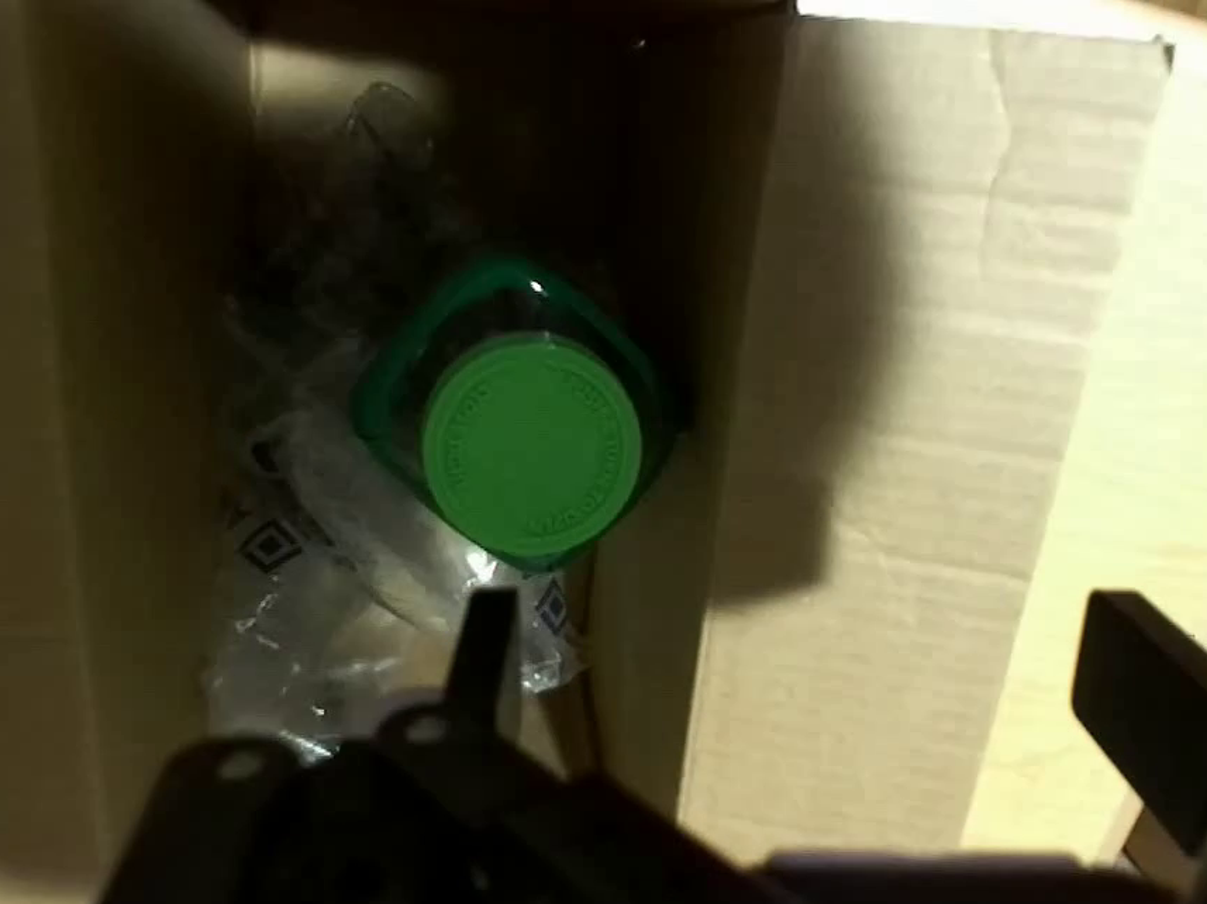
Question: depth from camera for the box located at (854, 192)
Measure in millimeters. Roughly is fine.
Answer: 244

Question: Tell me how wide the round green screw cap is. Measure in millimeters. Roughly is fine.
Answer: 57

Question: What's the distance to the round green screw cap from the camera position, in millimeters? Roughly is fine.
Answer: 268

